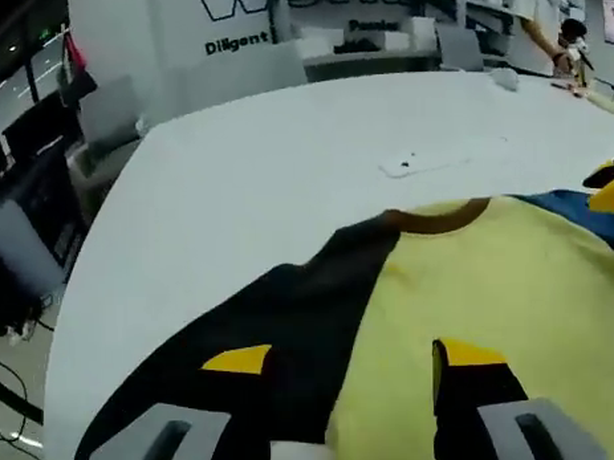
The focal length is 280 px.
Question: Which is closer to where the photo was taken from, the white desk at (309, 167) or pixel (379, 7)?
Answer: The white desk at (309, 167) sits closer.

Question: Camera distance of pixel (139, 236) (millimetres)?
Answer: It's roughly 318 mm from the lens.

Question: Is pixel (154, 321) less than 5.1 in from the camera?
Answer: No.

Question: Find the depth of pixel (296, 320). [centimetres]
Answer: Somewhere near 19.9 cm.

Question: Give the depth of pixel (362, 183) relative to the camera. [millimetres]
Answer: That's 331 mm.

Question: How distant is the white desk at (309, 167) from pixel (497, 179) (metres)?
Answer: Estimated: 0.257 m.

